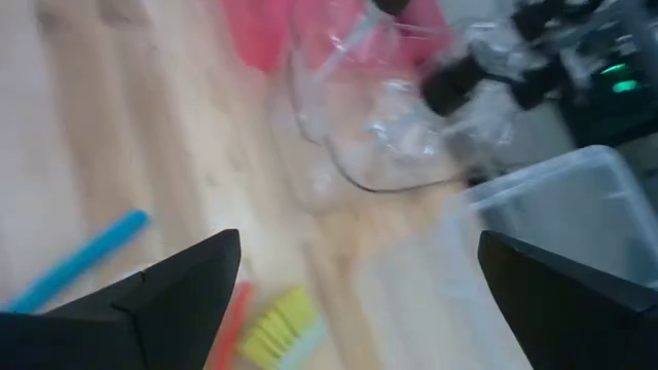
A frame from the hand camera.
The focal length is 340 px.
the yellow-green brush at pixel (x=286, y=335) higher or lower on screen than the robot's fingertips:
Lower.
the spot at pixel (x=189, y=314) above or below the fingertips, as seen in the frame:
Below.
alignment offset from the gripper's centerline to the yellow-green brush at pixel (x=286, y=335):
Left by 4.3cm / down by 14.3cm.
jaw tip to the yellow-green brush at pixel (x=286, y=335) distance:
18.3cm.
